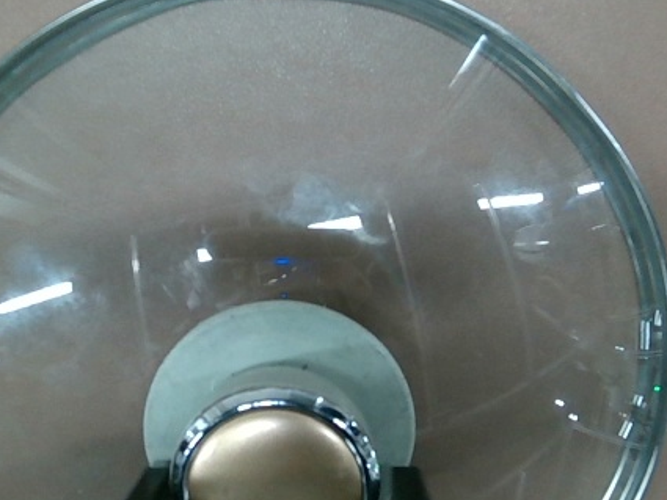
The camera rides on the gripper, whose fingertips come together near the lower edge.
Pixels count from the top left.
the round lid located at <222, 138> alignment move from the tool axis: left by 0.7 inches, up by 3.8 inches
